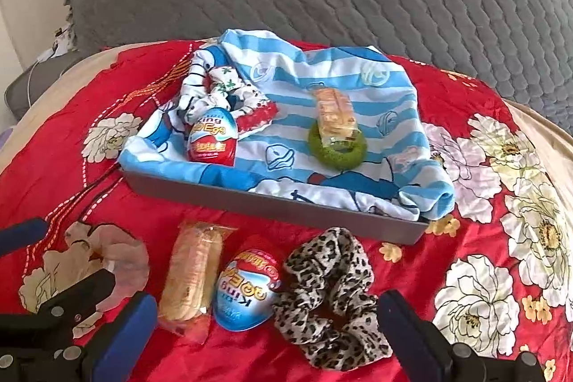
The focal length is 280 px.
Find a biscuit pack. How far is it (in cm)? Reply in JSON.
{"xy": [334, 113], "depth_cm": 28.6}
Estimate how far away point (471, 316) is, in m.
0.18
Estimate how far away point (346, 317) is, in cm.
19.0
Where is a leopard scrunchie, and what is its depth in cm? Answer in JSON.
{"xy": [330, 300], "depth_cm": 19.7}
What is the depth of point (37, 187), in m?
0.30
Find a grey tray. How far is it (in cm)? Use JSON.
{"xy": [271, 207], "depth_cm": 24.3}
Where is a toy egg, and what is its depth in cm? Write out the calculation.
Position in the image: (212, 140)
Edge pixels: (189, 132), (238, 138)
Size in pixels = sqrt((238 - 189)**2 + (138 - 132)**2) = 49 px
Actual size ~ 5.3 cm
Depth = focal length * actual size / size in pixels = 280 * 5.3 / 49 = 30.3 cm
